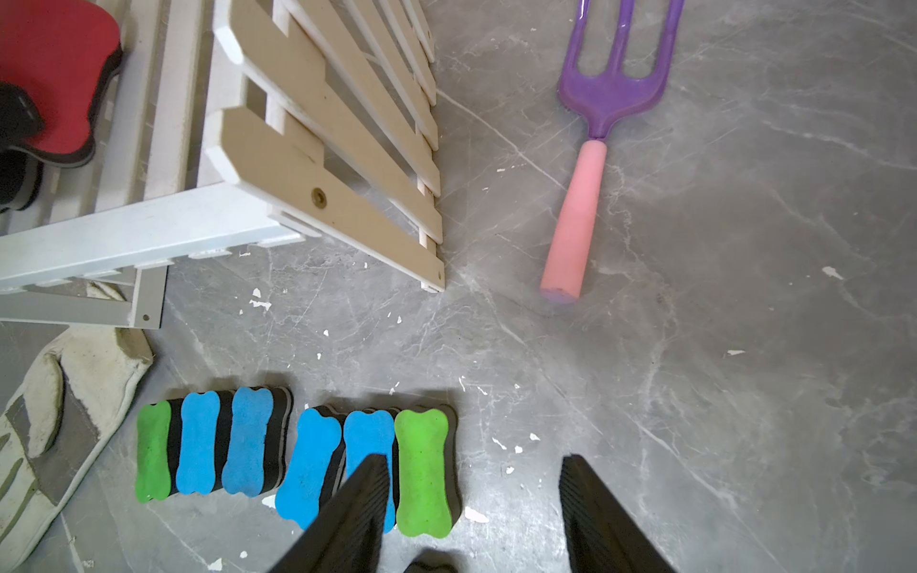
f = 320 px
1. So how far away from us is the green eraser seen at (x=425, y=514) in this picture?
0.200 meters
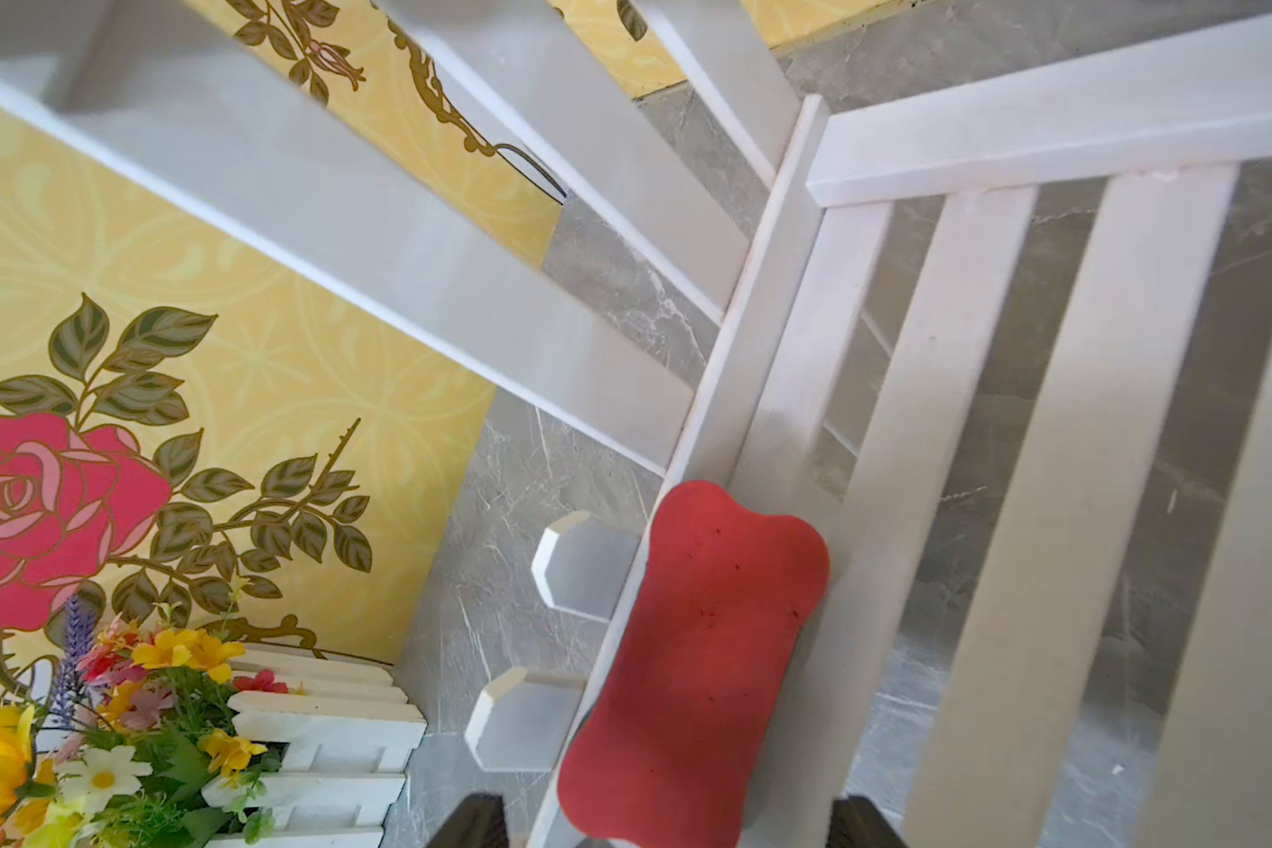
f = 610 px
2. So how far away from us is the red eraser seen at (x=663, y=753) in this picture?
0.123 meters
